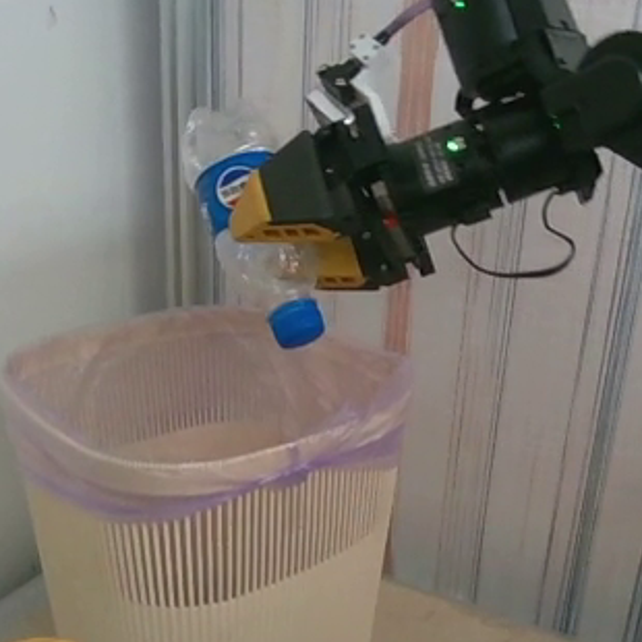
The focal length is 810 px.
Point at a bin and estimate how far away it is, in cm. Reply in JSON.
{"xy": [201, 585], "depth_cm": 48.7}
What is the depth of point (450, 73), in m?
0.74
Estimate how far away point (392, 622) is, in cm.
79.4
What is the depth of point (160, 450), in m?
0.68
